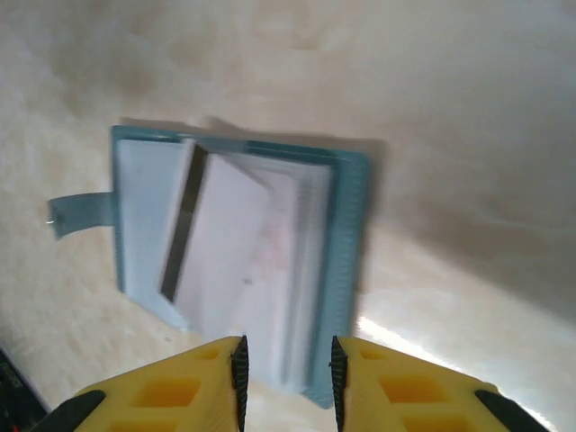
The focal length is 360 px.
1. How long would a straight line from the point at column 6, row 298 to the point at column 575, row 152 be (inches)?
Around 18.3 inches.
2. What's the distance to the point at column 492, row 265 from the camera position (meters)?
Around 0.110 meters.
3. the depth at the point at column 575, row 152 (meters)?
Around 0.095 meters.
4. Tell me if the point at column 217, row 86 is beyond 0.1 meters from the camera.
Yes.
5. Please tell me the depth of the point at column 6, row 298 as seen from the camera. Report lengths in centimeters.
Around 36.1 centimeters.
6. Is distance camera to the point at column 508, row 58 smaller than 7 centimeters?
No.
